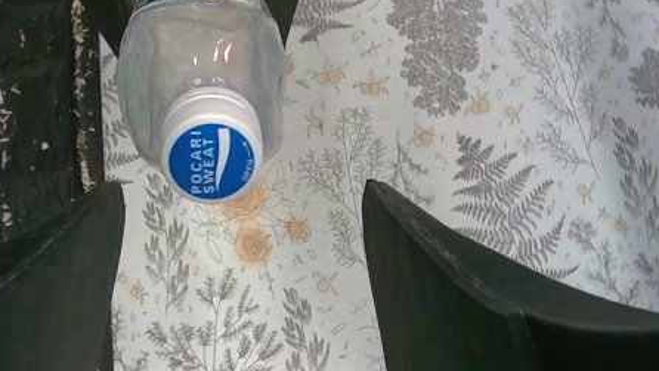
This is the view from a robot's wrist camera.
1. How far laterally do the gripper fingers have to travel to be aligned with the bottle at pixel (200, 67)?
1.4 cm left
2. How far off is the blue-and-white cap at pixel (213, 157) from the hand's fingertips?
1.9 cm
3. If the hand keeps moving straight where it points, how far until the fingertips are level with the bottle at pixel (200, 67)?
4.9 cm
